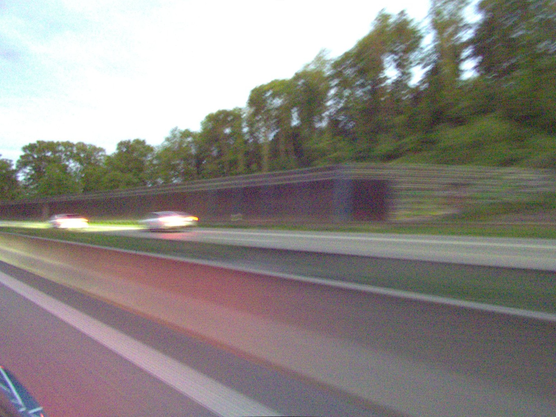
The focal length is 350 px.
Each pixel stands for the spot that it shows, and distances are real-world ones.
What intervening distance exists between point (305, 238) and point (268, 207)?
1237 cm

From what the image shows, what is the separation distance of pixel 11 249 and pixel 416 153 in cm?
4982

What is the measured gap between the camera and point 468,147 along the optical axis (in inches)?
1481

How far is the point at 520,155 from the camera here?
36223mm

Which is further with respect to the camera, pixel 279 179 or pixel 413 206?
pixel 279 179

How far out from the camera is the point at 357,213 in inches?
1014

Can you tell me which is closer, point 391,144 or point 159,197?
point 159,197

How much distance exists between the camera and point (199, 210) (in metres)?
38.0

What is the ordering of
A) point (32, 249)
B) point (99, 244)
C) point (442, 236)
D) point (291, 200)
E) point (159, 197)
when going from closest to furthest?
point (99, 244) < point (32, 249) < point (442, 236) < point (291, 200) < point (159, 197)

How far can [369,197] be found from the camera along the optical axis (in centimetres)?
2575

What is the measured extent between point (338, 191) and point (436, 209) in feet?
24.9

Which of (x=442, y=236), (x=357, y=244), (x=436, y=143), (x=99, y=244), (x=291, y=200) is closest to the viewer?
(x=99, y=244)

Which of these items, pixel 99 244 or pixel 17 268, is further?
pixel 17 268

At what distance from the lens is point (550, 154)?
1276 inches

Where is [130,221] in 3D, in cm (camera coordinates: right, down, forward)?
(-1929, 171, 4556)

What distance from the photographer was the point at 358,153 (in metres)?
58.0

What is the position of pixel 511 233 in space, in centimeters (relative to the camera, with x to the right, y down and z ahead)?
(1217, 126, 1793)

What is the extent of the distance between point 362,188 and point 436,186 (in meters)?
5.85

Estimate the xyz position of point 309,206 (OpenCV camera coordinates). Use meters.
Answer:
(2.57, -0.15, 27.88)

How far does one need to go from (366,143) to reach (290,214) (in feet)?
107

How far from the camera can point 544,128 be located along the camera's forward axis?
39.9 metres

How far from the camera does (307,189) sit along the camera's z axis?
92.1ft

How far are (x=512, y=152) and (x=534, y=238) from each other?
2211 centimetres
